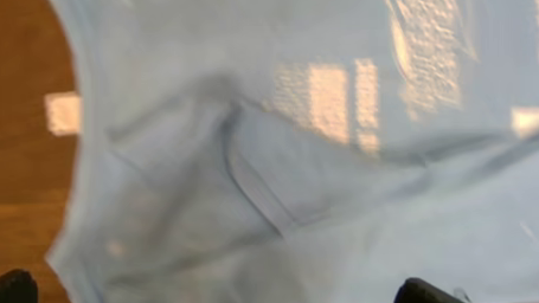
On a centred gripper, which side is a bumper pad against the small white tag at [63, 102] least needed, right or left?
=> right
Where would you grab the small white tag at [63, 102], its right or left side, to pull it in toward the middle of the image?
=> right
